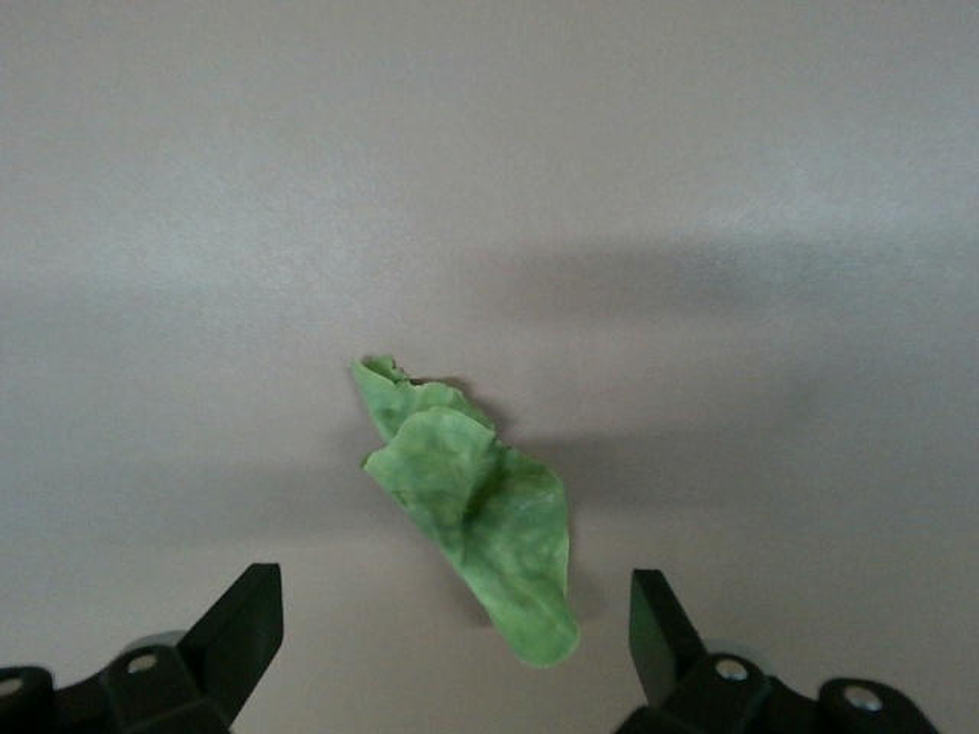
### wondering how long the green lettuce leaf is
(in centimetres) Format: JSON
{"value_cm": 13.2}

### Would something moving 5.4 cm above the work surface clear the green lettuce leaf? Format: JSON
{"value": true}

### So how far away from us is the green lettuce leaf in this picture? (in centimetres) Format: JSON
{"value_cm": 24.3}

